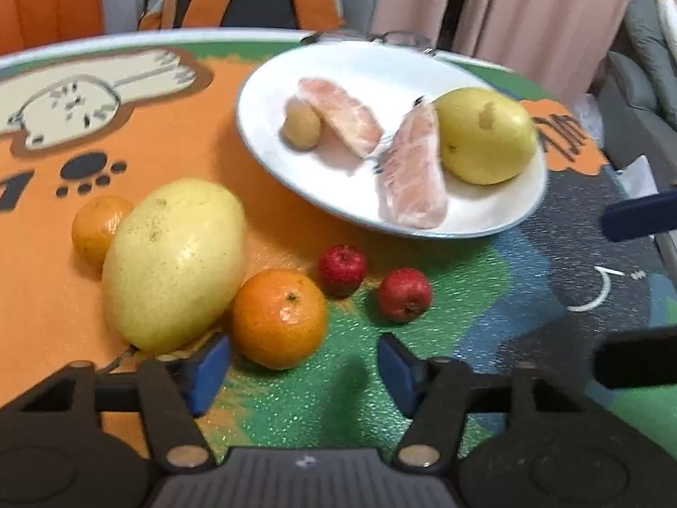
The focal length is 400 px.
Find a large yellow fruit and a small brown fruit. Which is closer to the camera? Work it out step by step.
Large yellow fruit: pixel (175, 265), depth ≈ 13.8 cm
Small brown fruit: pixel (302, 126), depth ≈ 23.8 cm
Depths: 13.8 < 23.8
Closer: large yellow fruit
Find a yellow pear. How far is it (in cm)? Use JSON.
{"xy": [486, 143], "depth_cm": 20.7}
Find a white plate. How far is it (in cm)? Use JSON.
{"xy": [493, 206], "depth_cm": 22.4}
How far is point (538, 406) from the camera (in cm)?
7.9
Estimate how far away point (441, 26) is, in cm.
138.0
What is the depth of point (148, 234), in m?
0.14
